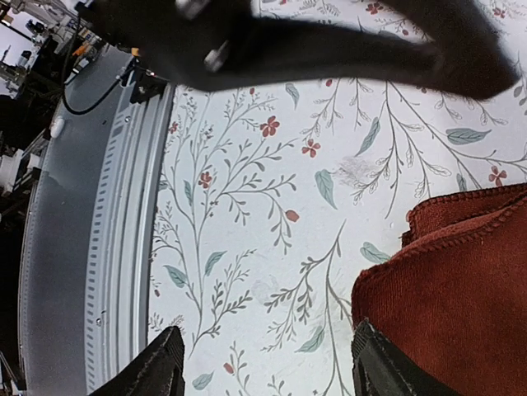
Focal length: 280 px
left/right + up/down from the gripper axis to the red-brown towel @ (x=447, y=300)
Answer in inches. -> right 4.1, down 0.9
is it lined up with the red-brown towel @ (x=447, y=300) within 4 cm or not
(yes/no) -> No
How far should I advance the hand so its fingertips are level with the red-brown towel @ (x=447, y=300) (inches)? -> 1.2
